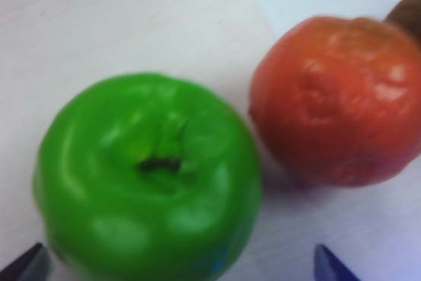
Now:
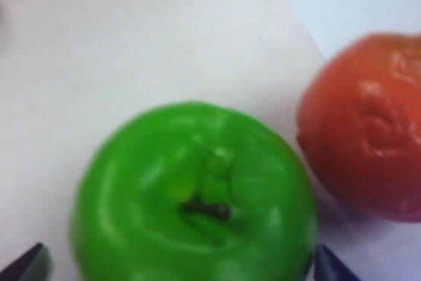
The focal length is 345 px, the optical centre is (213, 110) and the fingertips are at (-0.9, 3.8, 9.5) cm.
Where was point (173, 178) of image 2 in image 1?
[130, 139]
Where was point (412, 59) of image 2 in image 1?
[345, 39]
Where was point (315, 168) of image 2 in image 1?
[264, 137]
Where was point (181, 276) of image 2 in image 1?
[136, 221]
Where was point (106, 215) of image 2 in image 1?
[66, 169]
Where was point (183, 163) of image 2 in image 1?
[139, 126]
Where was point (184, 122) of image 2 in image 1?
[139, 89]
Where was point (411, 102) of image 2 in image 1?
[342, 77]
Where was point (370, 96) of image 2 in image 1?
[308, 71]
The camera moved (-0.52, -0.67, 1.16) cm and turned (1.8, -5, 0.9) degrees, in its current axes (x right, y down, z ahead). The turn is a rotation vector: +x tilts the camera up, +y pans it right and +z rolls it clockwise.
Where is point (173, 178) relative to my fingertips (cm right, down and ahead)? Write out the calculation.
Match in image 1: (130, 139)
Lens distortion: small
Corrected for the turn = (130, 139) rotated by (-1.8, 5, -0.9) degrees = (162, 150)
Shift in y = 150 - 178 = -28 px
Pixels from centre = 150 - 110 = 40 px
Depth = (focal length * move down - pixels from centre * move ahead) / shift = (345 * (-0.67) - 40 * 1.16) / (-28) = (-231.15 - 46.4) / (-28) = -277.55 / (-28) = 9.9 cm
Right of the camera = (x - centre x) * depth / focal length = (173 - 213) * 9.9 / 345 = -1.1 cm
Down from the camera = (y - centre y) * depth / focal length = (178 - 110) * 9.9 / 345 = 2.0 cm
From the fingertips = (right, down, depth) - fingertips = (-1.1, 2.0, 9.9) - (-0.9, 3.8, 9.5) = (-0.2, -1.8, 0.4) cm
If I closed now, would that point be between the fingertips? maybe
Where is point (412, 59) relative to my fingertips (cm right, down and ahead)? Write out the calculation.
Match in image 1: (345, 39)
Lens distortion: small
Corrected for the turn = (345, 39) rotated by (-1.8, 5, -0.9) degrees = (379, 45)
Shift in x = 379 - 412 = -33 px
Pixels from centre = 379 - 213 = 166 px
Depth = (focal length * move right - pixels from centre * move ahead) / shift = (345 * (-0.52) - 166 * 1.16) / (-33) = (-179.4 - 192.56) / (-33) = -371.96 / (-33) = 11.3 cm
Right of the camera = (x - centre x) * depth / focal length = (412 - 213) * 11.3 / 345 = 6.5 cm
Down from the camera = (y - centre y) * depth / focal length = (59 - 110) * 11.3 / 345 = -1.7 cm
From the fingertips = (right, down, depth) - fingertips = (6.5, -1.7, 11.3) - (-0.9, 3.8, 9.5) = (7.4, -5.5, 1.8) cm
If I closed now, would that point be between the fingertips? no
